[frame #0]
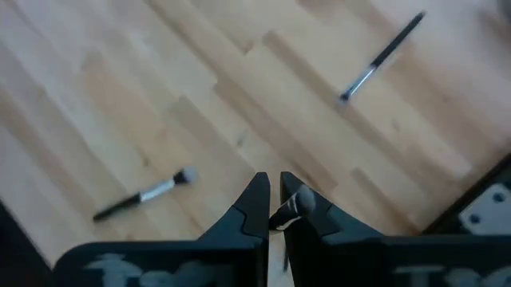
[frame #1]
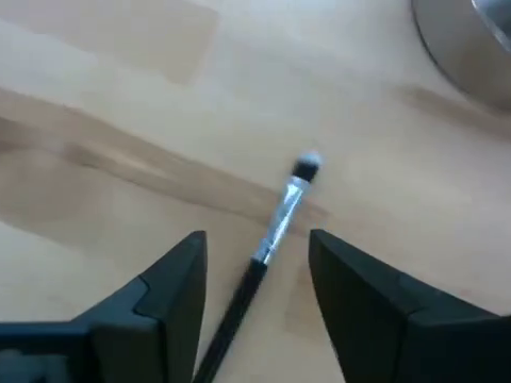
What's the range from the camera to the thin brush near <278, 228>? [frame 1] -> 16.3 centimetres
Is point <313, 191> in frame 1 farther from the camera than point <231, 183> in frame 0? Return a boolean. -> false
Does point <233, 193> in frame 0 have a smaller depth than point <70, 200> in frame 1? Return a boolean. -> false
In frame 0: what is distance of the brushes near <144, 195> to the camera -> 30.9 centimetres
